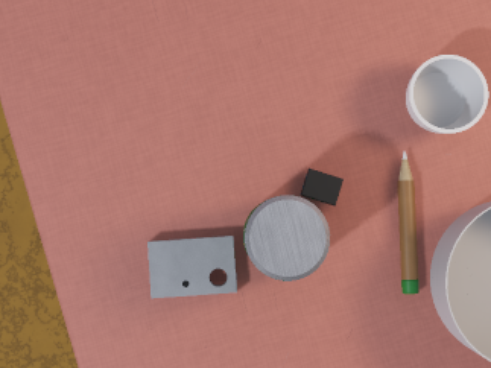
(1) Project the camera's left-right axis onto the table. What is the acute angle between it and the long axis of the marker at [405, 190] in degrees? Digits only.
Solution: 88
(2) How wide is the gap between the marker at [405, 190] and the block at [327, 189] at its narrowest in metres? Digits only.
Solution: 0.05
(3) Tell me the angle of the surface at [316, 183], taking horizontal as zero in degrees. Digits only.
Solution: 0
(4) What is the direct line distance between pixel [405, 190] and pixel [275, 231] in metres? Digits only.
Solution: 0.16
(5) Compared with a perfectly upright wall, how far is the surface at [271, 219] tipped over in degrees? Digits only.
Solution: 90
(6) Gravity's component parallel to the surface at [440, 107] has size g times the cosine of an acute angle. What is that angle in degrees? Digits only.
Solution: 90
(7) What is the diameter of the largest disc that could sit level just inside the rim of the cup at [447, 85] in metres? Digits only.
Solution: 0.07
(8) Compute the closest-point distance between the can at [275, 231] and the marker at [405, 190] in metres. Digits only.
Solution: 0.08
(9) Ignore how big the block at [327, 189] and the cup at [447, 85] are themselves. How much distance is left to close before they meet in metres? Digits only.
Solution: 0.09
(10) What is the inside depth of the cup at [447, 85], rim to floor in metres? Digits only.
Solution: 0.05
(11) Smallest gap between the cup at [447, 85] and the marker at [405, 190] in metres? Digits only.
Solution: 0.03
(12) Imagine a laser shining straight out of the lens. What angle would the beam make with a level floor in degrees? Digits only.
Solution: 88
